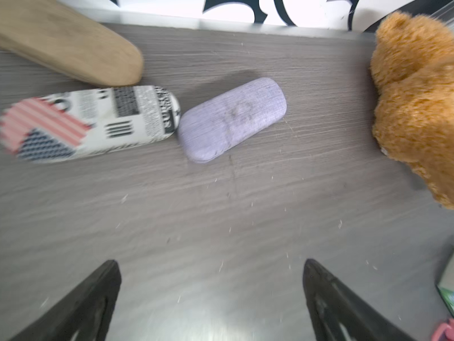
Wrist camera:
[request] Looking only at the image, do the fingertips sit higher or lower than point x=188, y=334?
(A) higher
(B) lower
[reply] (A)
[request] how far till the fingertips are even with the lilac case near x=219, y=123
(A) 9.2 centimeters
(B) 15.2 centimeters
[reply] (B)
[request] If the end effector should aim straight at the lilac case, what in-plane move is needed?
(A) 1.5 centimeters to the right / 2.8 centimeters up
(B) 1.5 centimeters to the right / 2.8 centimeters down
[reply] (A)
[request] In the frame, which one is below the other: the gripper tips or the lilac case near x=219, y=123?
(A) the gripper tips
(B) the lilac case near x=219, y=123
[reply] (A)
